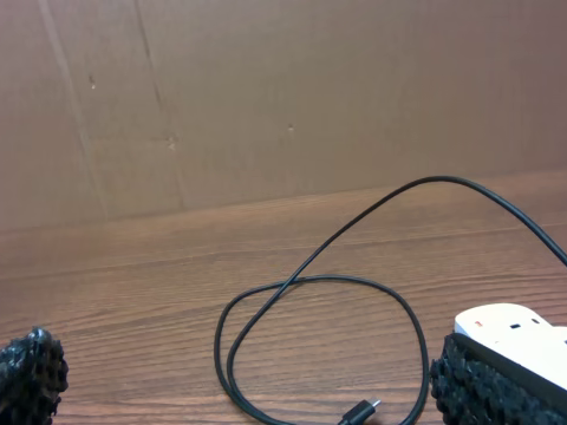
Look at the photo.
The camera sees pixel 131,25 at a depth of 20.9 inches.
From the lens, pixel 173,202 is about 25.4 inches away.
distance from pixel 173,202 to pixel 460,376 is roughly 23.8 inches
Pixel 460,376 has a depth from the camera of 3.5 inches.
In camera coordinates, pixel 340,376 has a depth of 12.3 inches.
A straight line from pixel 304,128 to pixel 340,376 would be 15.2 inches long.
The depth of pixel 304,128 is 23.4 inches.
